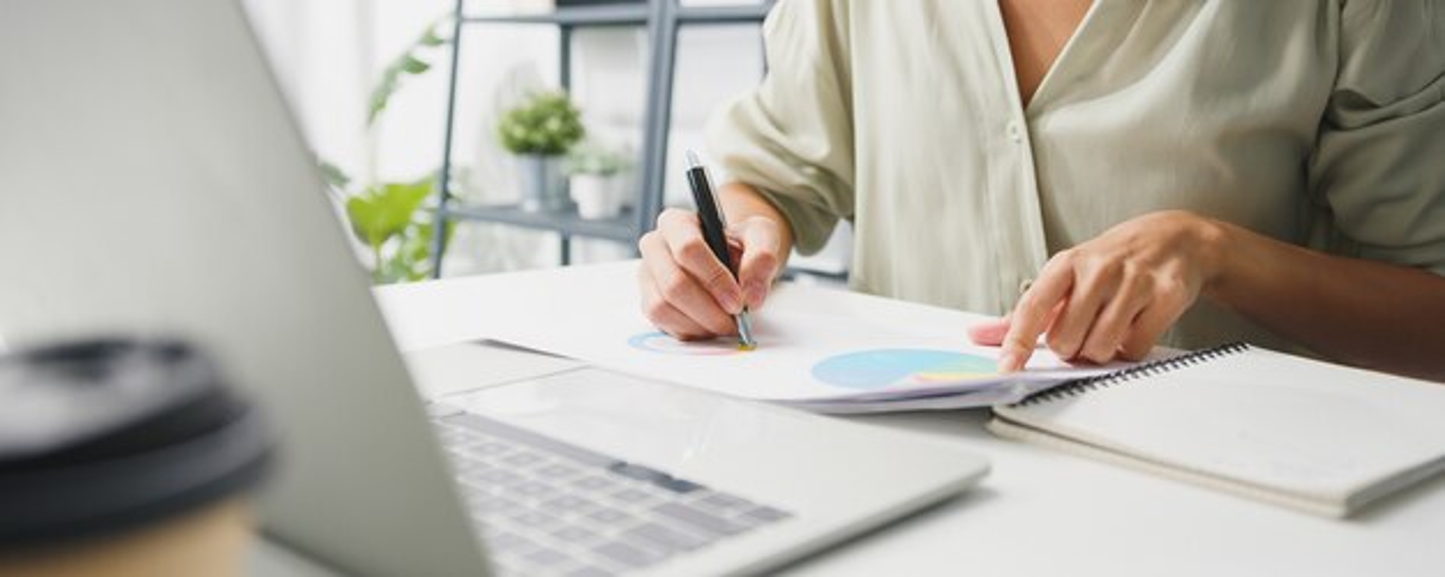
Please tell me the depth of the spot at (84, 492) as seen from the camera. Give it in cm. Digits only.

40.9

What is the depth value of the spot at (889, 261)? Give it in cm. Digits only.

118.4

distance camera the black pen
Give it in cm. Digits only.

91.7

